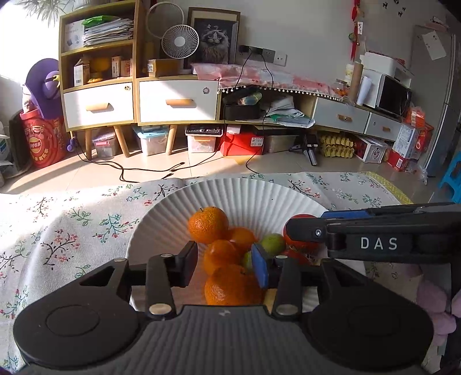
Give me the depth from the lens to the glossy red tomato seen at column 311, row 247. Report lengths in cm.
approximately 17 cm
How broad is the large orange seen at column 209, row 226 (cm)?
approximately 4 cm
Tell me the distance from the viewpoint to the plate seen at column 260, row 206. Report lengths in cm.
approximately 23 cm
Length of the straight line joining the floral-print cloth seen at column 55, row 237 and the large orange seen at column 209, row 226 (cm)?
approximately 18 cm
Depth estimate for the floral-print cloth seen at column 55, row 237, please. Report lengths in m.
approximately 0.18 m
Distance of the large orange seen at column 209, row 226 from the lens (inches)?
approximately 7 in
